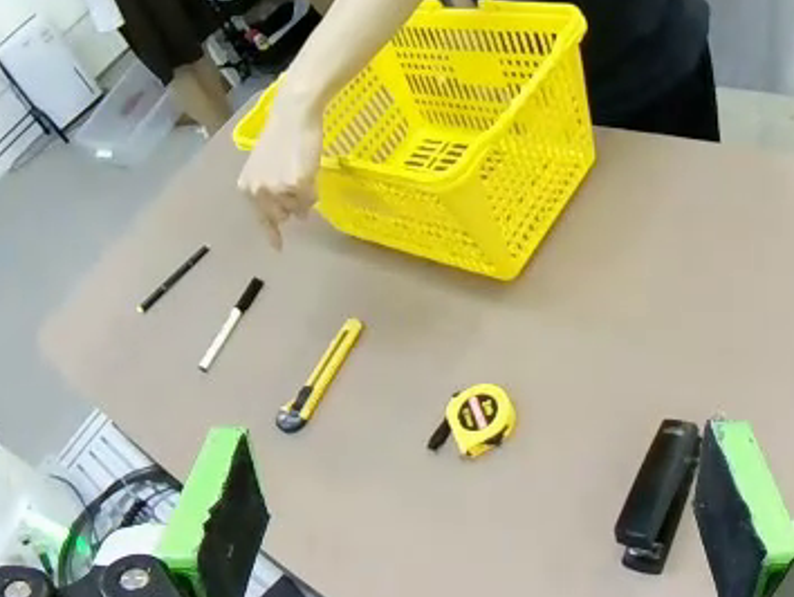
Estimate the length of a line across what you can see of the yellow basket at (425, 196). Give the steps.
Physical size ≈ 28.3 cm
Edges: (450, 262), (466, 9)
Apparent size = √((466 − 450)² + (262 − 9)²) = 254 px
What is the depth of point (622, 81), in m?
1.02
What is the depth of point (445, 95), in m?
1.01
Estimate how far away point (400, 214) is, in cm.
81.0
